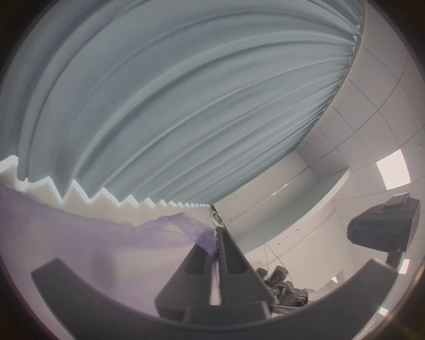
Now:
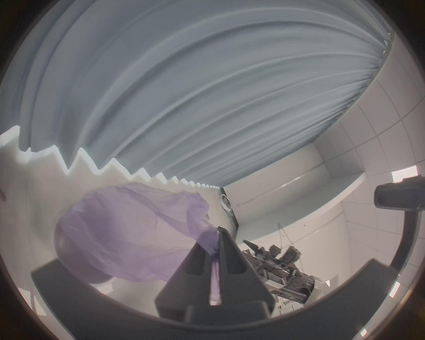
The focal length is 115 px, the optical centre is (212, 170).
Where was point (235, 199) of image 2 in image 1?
[226, 215]
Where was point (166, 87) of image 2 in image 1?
[143, 126]
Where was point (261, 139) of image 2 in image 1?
[241, 156]
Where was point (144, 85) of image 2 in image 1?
[124, 125]
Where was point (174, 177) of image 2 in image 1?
[162, 200]
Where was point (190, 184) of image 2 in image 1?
[178, 205]
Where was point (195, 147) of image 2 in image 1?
[177, 172]
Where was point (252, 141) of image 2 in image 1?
[232, 159]
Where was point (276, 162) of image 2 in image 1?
[262, 173]
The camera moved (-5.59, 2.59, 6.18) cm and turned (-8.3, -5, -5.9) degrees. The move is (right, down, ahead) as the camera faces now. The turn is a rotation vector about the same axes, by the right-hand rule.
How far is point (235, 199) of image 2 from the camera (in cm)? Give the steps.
Same point in image 1: (226, 215)
Lens distortion: small
Corrected for the turn = (226, 215) rotated by (8.3, 5, 5.9) degrees = (232, 199)
Disparity in x = 232 − 235 = -3 px, too small to triangulate
Depth by eye ≈ 265.4 cm
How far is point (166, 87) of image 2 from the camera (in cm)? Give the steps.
Same point in image 1: (143, 126)
Lens distortion: too large to triangulate
Depth by eye ≈ 31.3 cm
